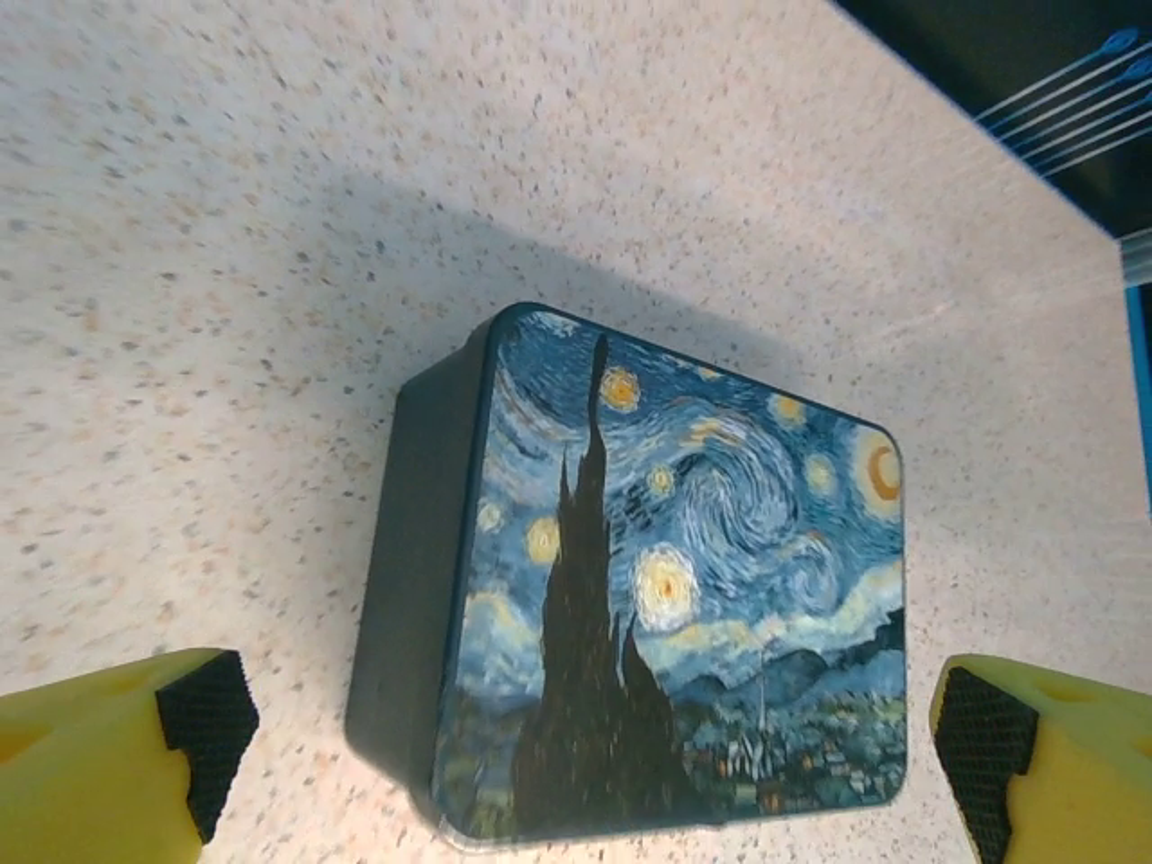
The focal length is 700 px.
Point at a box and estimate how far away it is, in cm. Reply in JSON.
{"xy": [634, 621], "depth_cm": 18.2}
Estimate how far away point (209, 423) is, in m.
0.202
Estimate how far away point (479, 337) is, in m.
0.178
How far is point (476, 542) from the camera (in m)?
0.161
